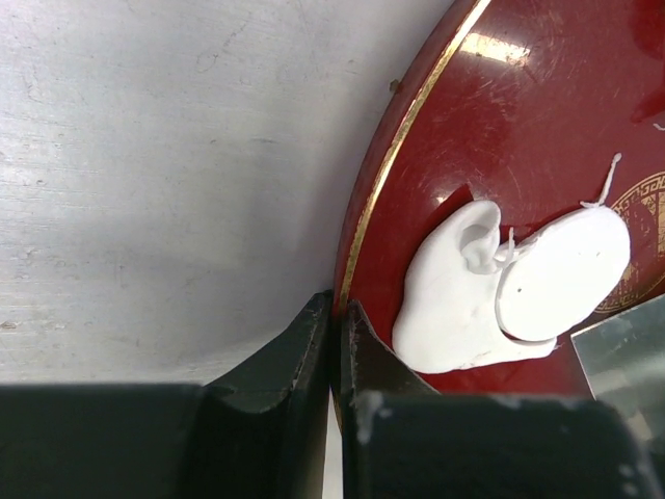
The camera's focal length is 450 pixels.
the point at (554,110) distance from lens: 14.1 cm
the point at (329,191) depth: 13.1 cm
the point at (372,88) depth (from camera): 12.0 cm
camera-to-point at (592,315) distance: 20.0 cm
depth order the point at (274,25) vs the point at (520,341) - farther: the point at (520,341)
the point at (383,231) depth value: 14.1 cm
